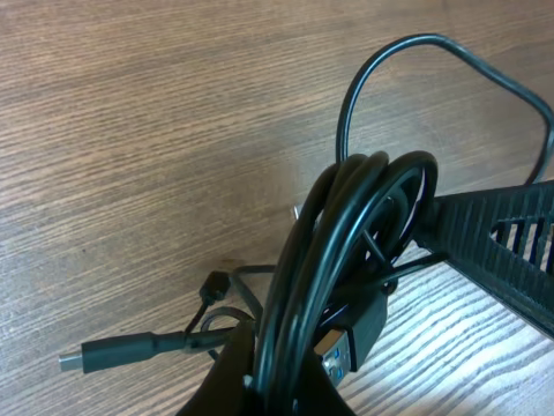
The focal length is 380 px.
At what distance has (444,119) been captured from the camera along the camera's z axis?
0.298m

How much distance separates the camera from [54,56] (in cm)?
20.4

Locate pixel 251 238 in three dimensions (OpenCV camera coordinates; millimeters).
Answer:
(-16, 19, 236)

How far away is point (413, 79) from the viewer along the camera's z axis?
0.290m

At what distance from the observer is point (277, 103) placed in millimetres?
249

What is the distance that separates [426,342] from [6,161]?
296mm

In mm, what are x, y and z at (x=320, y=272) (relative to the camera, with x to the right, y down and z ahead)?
(8, 12, 72)

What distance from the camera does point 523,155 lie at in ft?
1.070

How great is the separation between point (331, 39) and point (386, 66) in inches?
1.86

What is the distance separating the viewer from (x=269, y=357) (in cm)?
6.9

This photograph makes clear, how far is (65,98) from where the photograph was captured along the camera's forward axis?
0.670 ft

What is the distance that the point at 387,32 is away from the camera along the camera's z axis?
28.4 cm

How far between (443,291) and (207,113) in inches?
8.56

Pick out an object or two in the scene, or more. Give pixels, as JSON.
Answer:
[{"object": "cables", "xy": [322, 266]}]

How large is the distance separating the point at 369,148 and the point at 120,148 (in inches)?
6.60

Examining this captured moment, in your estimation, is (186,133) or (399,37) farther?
(399,37)

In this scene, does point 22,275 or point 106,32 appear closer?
point 22,275

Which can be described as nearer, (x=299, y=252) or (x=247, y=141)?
(x=299, y=252)
